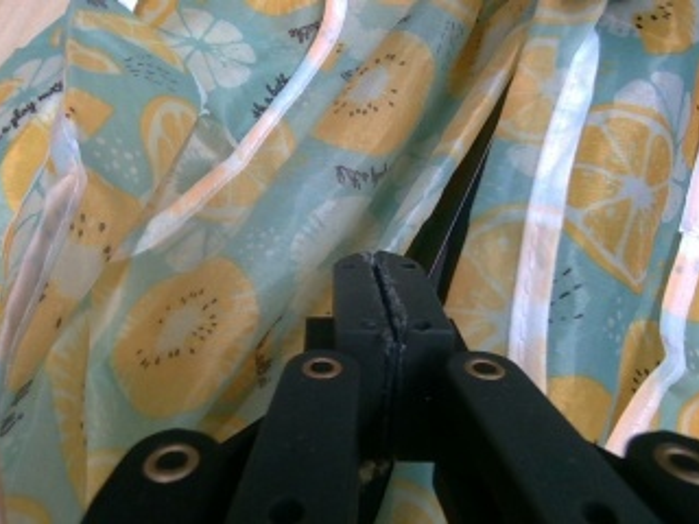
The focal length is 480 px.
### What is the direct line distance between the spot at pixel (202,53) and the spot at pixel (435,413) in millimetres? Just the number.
163

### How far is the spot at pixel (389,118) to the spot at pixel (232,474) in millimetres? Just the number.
125

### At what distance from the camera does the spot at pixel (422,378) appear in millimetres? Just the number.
80

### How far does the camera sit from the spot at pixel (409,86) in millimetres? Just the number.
159

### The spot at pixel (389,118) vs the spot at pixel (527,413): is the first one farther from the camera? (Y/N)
Y

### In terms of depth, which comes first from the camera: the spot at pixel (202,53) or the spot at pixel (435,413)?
spot at pixel (435,413)

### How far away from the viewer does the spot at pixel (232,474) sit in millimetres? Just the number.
58

